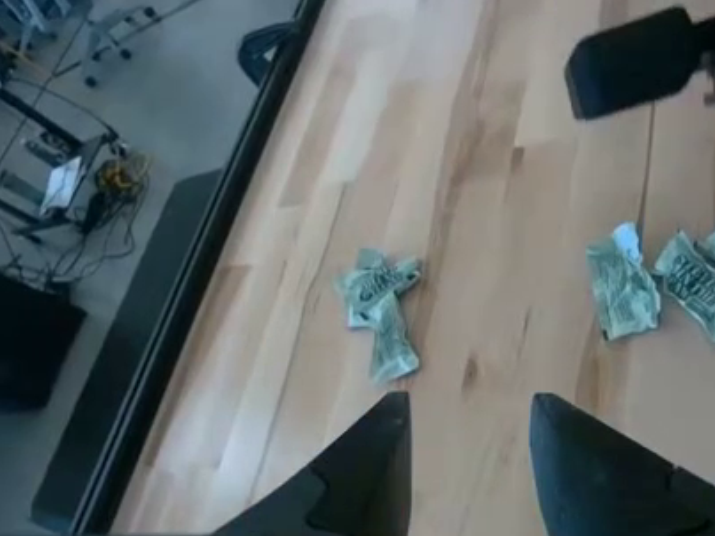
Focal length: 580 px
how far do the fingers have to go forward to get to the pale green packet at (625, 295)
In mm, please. Something like 172mm.
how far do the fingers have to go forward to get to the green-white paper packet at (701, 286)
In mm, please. Something like 153mm.
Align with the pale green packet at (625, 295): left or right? Going by the photo, right.
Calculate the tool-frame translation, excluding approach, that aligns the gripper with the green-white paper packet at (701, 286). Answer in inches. Move the gripper 4.6in right and 0.8in down.
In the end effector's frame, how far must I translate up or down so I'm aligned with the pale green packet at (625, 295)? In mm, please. It's 30mm down in the gripper's frame.
